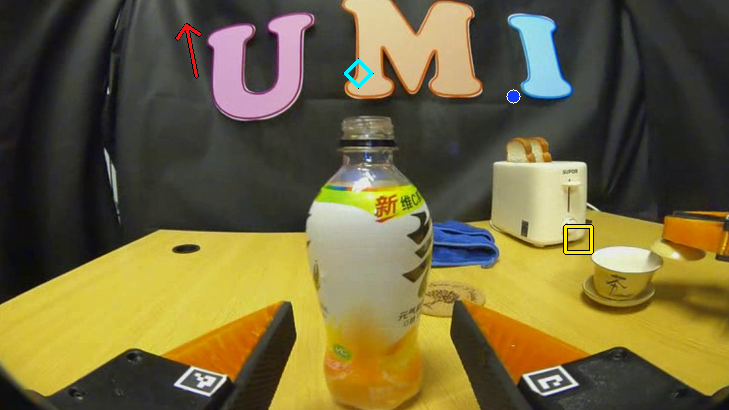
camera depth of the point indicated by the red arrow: 0.58 m
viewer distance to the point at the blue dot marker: 0.69 m
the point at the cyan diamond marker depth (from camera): 0.65 m
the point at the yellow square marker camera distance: 0.49 m
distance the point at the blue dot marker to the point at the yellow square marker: 0.45 m
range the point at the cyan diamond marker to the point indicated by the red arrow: 0.49 m
